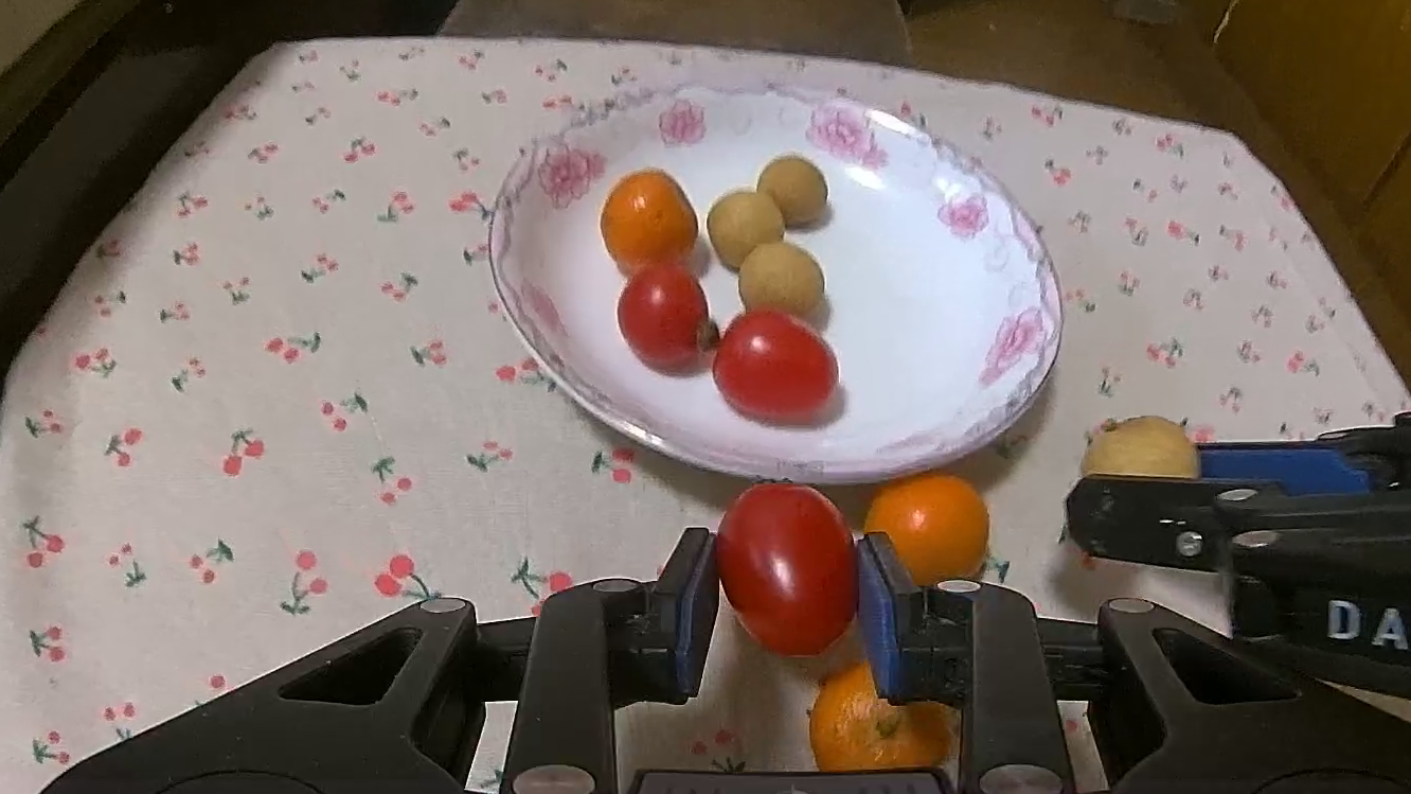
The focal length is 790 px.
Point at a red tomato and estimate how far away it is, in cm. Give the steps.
Pixel: (785, 544)
Endpoints: (779, 483), (794, 655)
Size in the image = sqrt((794 - 779)**2 + (655 - 483)**2) = 173 px
Real size ~ 3.3 cm
Distance = focal length * real size / size in the image = 790 * 3.3 / 173 = 15.1 cm
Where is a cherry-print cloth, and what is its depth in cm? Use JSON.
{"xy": [279, 420], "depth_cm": 20.4}
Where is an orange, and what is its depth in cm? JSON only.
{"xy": [932, 521], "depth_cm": 19.9}
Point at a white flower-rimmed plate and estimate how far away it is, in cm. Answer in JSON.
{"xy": [939, 329], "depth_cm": 27.3}
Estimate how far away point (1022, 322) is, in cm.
25.5
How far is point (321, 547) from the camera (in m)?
0.184
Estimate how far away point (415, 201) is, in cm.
27.8
